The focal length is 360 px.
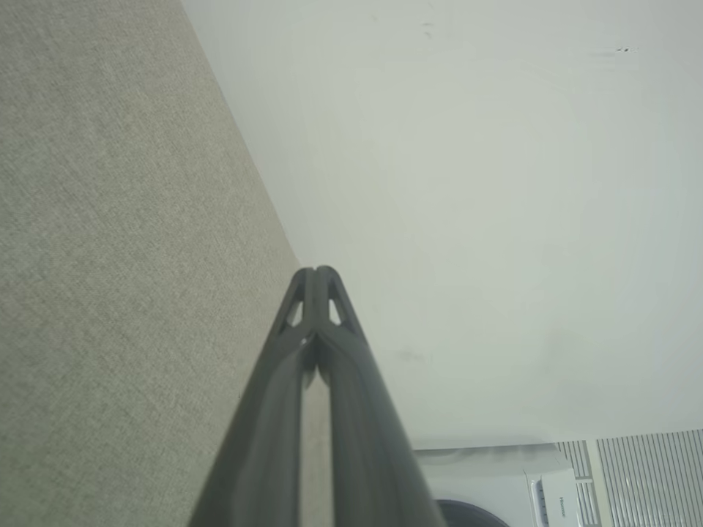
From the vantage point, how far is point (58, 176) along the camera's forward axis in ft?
0.534

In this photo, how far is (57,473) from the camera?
0.480ft

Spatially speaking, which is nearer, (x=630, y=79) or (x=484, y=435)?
(x=630, y=79)

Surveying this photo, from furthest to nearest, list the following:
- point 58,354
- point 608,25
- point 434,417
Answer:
point 434,417, point 608,25, point 58,354

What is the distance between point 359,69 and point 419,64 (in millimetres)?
91

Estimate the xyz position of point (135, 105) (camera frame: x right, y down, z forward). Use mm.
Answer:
(-144, -106, 224)

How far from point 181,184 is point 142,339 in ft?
0.389

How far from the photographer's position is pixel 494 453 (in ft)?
4.060

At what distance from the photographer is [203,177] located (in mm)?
291

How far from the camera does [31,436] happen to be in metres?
0.138

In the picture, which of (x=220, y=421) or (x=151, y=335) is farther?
(x=220, y=421)

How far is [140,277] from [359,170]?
1.603ft

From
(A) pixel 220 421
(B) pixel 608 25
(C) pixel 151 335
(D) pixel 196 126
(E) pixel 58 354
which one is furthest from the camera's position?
(B) pixel 608 25

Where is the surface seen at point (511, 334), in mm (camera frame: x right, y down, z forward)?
(395, 174, 911)

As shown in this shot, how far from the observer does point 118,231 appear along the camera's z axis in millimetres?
195

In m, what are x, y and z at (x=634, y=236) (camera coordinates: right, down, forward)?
(0.575, -0.055, 0.740)

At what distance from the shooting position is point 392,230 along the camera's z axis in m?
0.720

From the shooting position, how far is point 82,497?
0.511 feet

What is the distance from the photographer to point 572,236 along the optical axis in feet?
2.415

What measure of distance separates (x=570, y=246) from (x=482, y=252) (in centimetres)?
17.9

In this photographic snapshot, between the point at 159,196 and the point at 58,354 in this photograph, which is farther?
the point at 159,196

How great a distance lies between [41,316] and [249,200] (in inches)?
9.82

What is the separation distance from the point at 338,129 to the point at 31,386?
0.546m
